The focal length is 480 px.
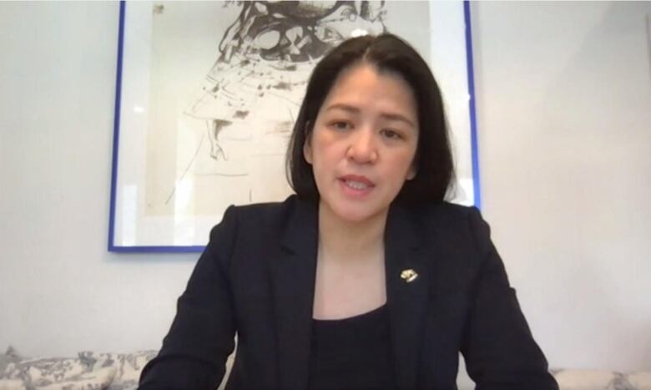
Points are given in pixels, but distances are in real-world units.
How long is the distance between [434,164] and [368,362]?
1.32ft

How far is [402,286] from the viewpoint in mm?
867

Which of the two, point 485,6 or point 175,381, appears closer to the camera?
point 175,381

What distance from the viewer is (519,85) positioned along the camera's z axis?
4.72 ft

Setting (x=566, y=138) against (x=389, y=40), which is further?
(x=566, y=138)

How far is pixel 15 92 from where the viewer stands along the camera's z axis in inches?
59.1

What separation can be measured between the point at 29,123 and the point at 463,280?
4.54 feet

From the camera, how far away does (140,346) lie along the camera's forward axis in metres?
1.40

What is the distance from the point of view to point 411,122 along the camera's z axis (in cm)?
88

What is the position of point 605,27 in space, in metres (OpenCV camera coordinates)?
(0.85, -0.51, 1.45)

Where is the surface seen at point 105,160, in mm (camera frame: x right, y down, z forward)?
(-673, -105, 1461)

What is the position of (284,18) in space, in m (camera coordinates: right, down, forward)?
(-0.13, -0.54, 1.47)

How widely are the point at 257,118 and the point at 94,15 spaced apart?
2.07 ft

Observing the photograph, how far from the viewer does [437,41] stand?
4.70 ft

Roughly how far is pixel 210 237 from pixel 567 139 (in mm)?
1077

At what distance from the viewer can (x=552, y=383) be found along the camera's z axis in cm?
78

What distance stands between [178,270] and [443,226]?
2.72 feet

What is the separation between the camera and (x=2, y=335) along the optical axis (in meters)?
1.42

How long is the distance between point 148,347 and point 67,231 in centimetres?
43

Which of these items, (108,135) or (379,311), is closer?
(379,311)

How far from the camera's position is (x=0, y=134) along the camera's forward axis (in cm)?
149
